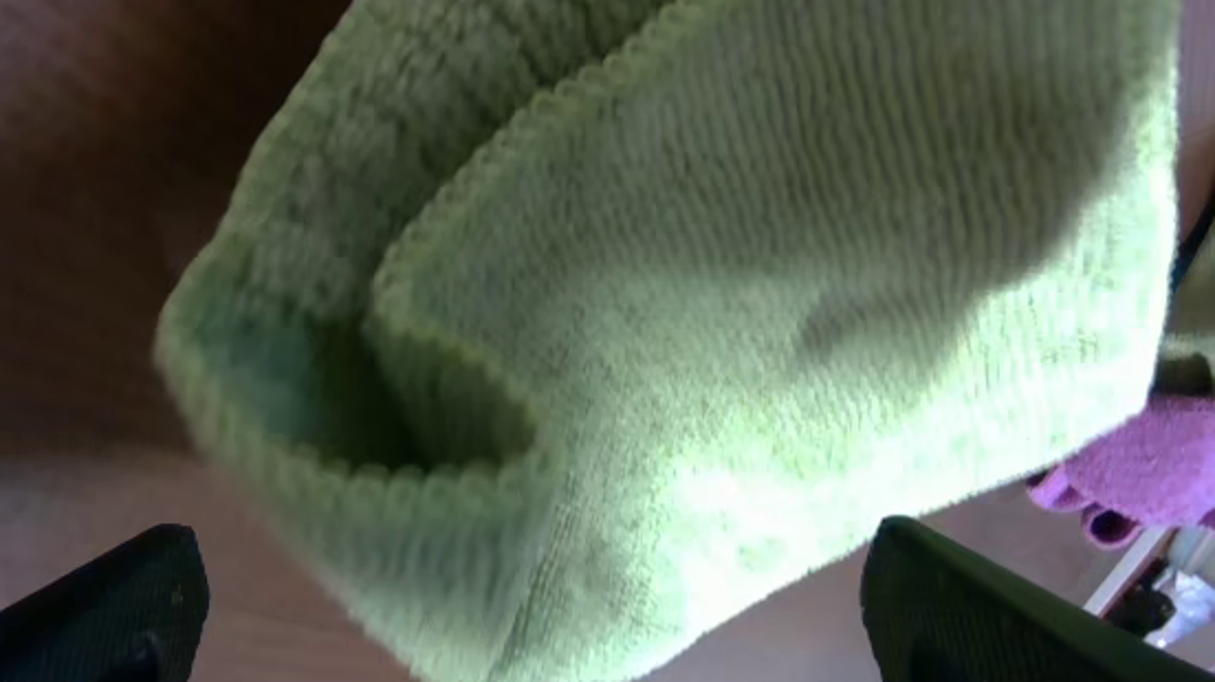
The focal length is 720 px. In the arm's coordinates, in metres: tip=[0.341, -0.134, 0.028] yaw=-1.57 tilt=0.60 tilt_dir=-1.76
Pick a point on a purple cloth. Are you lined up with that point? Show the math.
Purple cloth: pixel (1139, 480)
Where the gripper would land if lowered straight down: (387, 395)
Error right in the image ≈ 0.368 m
Error up in the image ≈ -0.181 m
Image right, in the arm's axes = (cos(yaw), sin(yaw)) = (cos(-1.57), sin(-1.57)) = (0.001, -1.000)
Image up, in the arm's axes = (-sin(yaw), cos(yaw)) = (1.000, 0.001)
Move = error right × image right + error up × image up = 0.368 × (0.001, -1.000) + (-0.181) × (1.000, 0.001) = (-0.181, -0.368) m
New position = tip + move = (0.341, -0.134) + (-0.181, -0.368) = (0.160, -0.502) m
Distance to move = √((-0.181)² + (-0.368)²) = 0.410 m
Lined up (within 0.02 m)? 0.410 ≥ 0.02, so no
